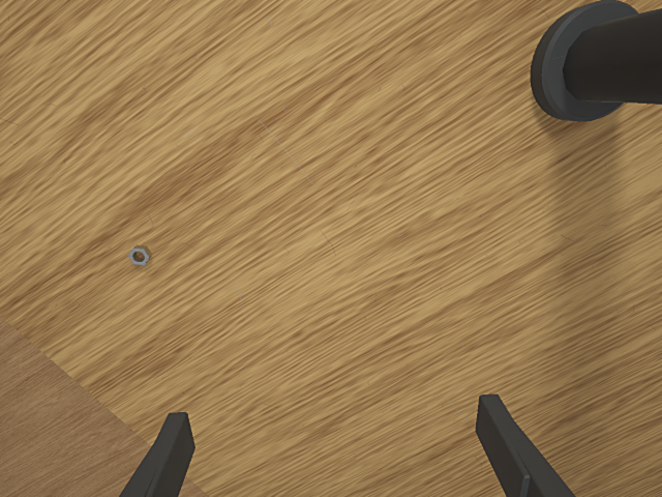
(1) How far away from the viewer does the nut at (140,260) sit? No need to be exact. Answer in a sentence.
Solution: It's about 35cm away.
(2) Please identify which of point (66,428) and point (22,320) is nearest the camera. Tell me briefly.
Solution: Point (22,320).
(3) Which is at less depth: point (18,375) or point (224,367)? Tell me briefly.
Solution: Point (224,367), I think.
